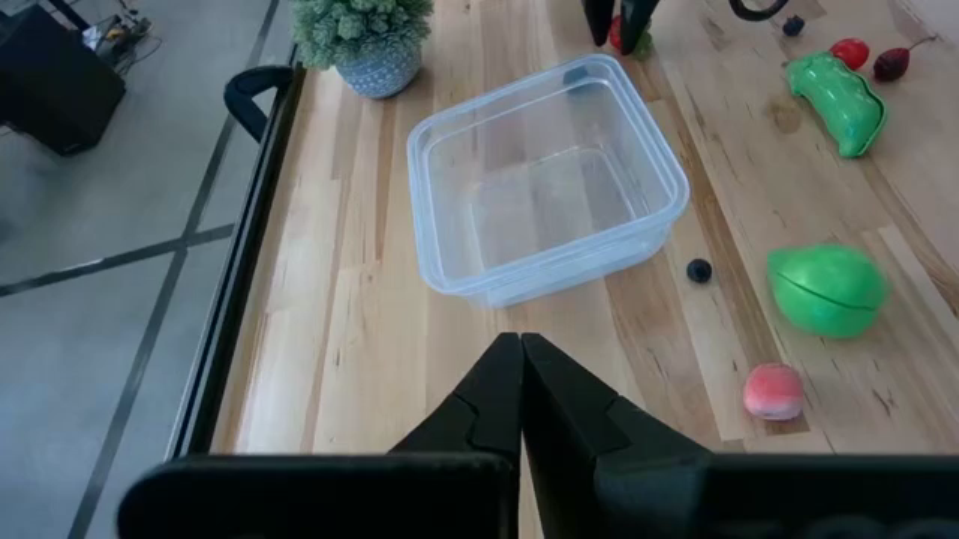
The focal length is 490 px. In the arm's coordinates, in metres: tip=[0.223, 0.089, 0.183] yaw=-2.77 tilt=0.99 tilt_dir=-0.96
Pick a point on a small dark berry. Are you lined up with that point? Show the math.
Small dark berry: pixel (700, 270)
Spot straight below the gripper: (625, 500)
Error right in the picture ~ 0.068 m
Error up in the picture ~ 0.129 m
Picture right, in the arm's axes = (cos(yaw), sin(yaw)) = (cos(-2.77), sin(-2.77)) = (-0.932, -0.363)
Picture up, in the arm's axes = (-sin(yaw), cos(yaw)) = (0.363, -0.932)
Move = error right * picture right + error up * picture up = 0.068 * (-0.932, -0.363) + 0.129 * (0.363, -0.932) = (-0.017, -0.145) m
Target = tip + move = (0.223, 0.089) + (-0.017, -0.145) = (0.206, -0.056) m
Length of the move = sqrt((-0.017)**2 + (-0.145)**2) = 0.146 m
Lined up (within 0.02 m)? 0.146 >= 0.02, so no
